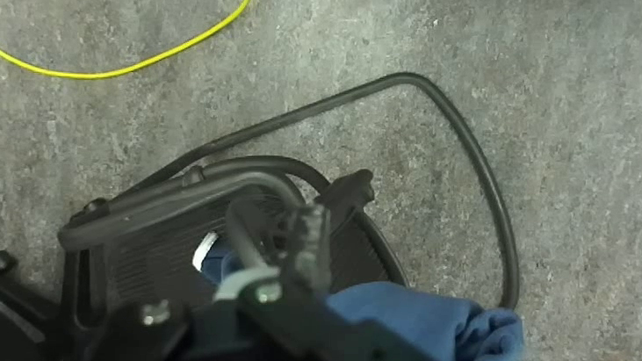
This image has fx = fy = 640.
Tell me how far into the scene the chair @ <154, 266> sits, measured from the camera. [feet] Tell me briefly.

Roughly 4 ft.

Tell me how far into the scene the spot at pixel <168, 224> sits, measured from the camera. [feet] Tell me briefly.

Roughly 3 ft.

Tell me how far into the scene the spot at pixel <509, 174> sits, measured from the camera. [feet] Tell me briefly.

Roughly 4 ft.

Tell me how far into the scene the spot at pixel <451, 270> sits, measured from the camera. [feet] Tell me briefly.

Roughly 5 ft.

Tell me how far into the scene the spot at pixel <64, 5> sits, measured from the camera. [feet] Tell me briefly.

Roughly 5 ft.

